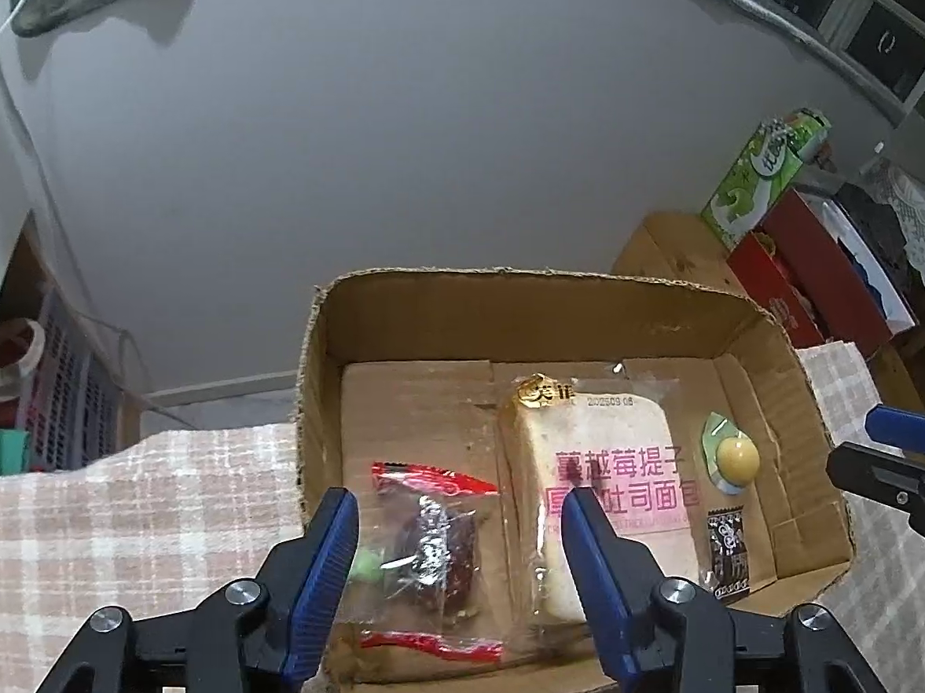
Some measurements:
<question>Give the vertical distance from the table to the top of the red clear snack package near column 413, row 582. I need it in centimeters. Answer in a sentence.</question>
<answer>It reaches 3.6cm.</answer>
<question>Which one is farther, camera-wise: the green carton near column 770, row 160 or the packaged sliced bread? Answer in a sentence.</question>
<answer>I think the green carton.</answer>
